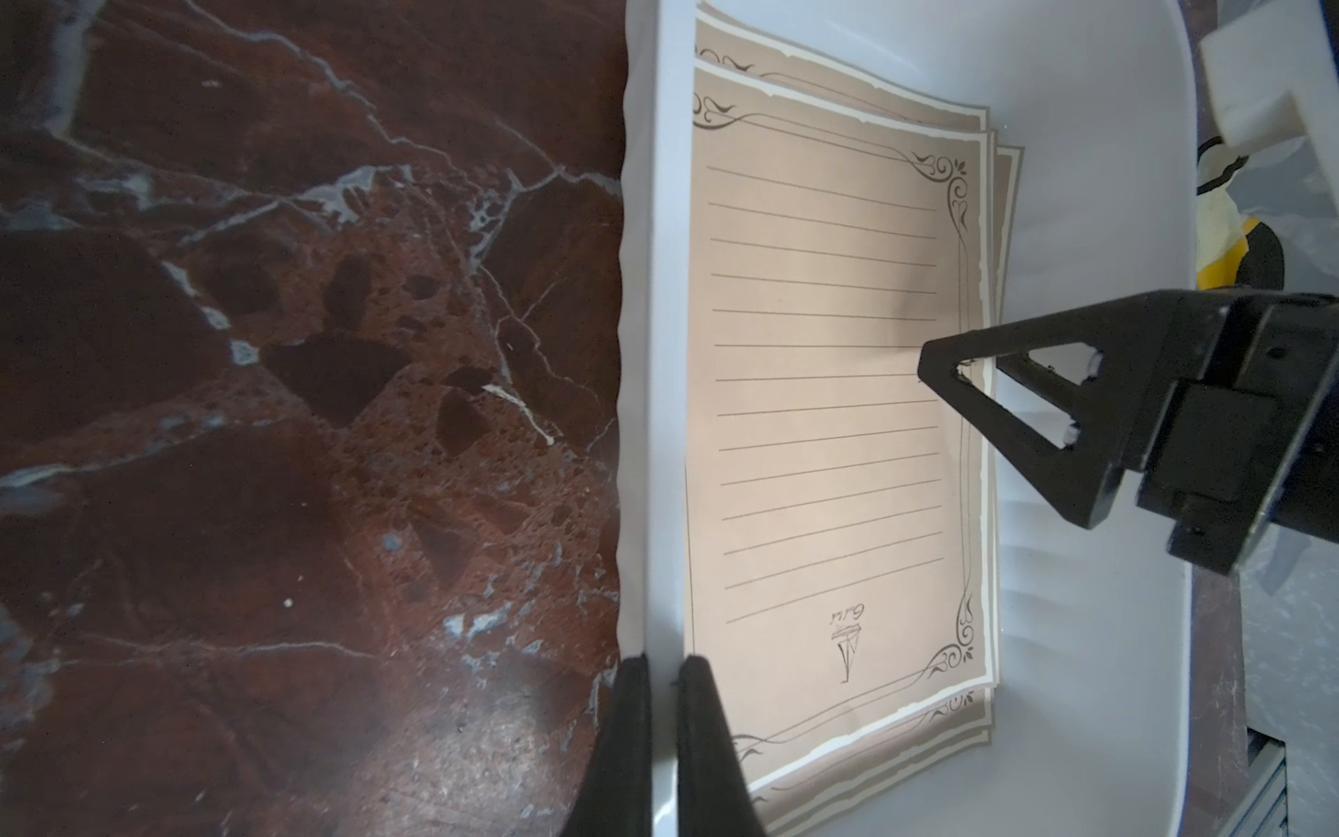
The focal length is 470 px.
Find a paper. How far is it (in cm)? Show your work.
Location: (839, 585)
Edge pixels: (840, 105), (841, 747)
Size in the image = sqrt((841 - 840)^2 + (747 - 105)^2) = 642 px
Physical size: about 25.0 cm
Distance from the camera = focal length * physical size / size in the image = 470 * 25.0 / 642 = 18.3 cm
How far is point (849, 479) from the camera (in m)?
0.196
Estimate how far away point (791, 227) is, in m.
0.181
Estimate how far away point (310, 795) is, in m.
0.126
